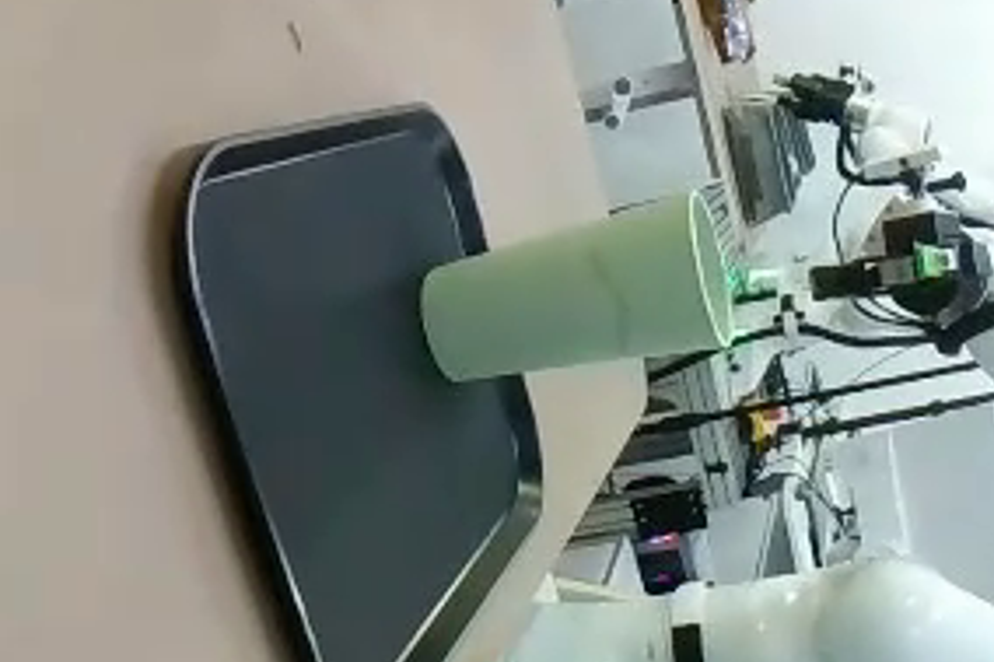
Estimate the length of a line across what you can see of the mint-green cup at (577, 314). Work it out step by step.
True size ≈ 6.9 cm
Edges: (566, 234), (584, 362)
Size in pixels = √((584 − 566)² + (362 − 234)²) = 129 px
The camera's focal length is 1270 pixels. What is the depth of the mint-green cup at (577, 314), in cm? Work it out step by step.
Depth = focal length × true size ÷ size in pixels = 1270 × 6.9 ÷ 129 = 67.9 cm
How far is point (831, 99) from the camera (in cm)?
252.8
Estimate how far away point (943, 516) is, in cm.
265.8
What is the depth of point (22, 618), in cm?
34.4
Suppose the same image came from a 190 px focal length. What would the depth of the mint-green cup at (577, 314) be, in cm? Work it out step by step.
Depth = focal length × true size ÷ size in pixels = 190 × 6.9 ÷ 129 = 10.2 cm
